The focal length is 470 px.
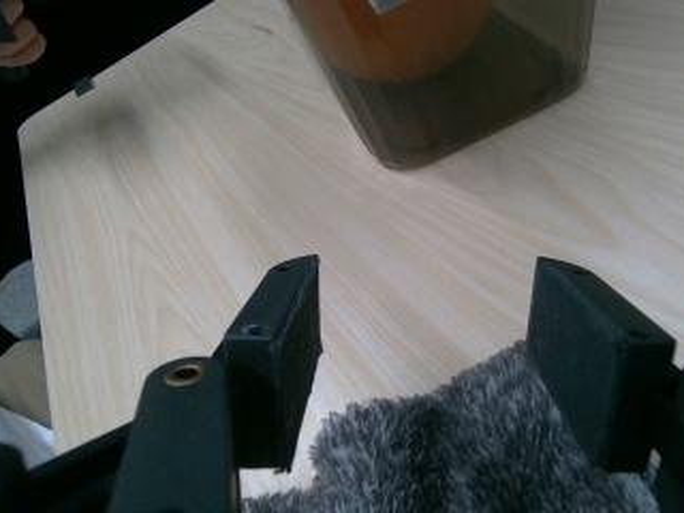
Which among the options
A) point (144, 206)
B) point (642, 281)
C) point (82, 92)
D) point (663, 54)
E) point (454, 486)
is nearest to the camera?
point (454, 486)

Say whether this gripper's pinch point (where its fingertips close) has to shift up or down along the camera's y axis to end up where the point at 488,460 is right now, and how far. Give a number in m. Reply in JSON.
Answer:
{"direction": "down", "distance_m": 0.052}

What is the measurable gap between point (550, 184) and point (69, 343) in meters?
0.267

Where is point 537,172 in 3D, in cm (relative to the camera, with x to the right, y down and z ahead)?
(9.3, -4.0, 21.3)

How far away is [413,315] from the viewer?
0.630ft

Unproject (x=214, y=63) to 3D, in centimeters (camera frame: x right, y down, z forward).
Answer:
(-12.1, -18.6, 45.7)

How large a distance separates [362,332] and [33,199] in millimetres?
356

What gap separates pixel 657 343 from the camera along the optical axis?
0.064 meters

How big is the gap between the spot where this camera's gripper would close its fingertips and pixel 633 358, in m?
0.053

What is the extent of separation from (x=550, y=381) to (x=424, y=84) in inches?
6.28

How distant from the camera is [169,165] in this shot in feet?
1.169

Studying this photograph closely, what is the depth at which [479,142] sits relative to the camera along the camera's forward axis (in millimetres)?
242

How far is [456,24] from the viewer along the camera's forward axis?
192 mm

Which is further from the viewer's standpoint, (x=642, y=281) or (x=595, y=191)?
(x=595, y=191)

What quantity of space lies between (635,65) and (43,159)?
0.495 meters

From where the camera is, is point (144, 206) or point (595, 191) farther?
point (144, 206)

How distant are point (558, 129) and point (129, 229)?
27.3 cm

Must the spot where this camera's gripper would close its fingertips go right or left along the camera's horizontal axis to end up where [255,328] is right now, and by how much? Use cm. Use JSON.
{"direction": "left", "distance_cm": 3.2}

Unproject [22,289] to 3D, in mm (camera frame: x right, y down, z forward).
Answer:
(-1095, 115, 1682)

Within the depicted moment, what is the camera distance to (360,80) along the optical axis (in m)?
0.202

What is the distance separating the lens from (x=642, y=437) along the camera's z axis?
69 mm

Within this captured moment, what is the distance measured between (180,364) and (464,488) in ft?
0.333

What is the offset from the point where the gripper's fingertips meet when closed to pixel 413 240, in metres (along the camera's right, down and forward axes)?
(0.016, -0.016, 0.106)

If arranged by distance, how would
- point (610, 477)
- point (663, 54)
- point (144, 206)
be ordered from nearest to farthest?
point (610, 477) < point (663, 54) < point (144, 206)

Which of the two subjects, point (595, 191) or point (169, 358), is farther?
point (169, 358)

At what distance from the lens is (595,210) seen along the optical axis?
7.39 inches

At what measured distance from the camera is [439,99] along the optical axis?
0.217 meters
